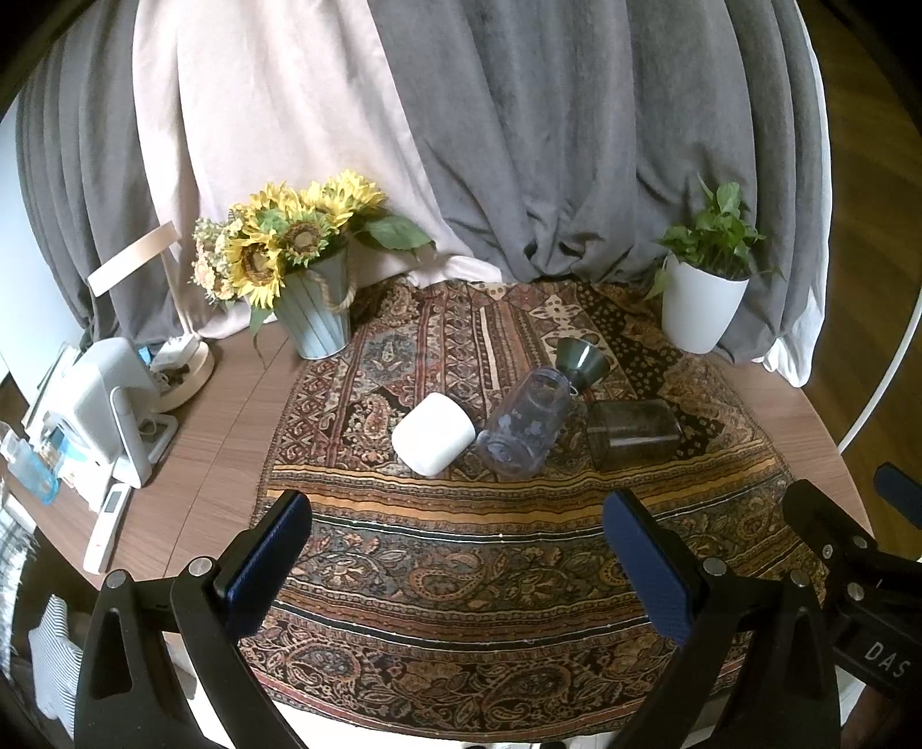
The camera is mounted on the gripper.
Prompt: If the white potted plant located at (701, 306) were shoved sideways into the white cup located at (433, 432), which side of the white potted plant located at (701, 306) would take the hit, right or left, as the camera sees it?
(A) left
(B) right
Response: A

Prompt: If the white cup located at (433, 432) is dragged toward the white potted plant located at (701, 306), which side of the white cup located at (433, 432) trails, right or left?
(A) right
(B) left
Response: B

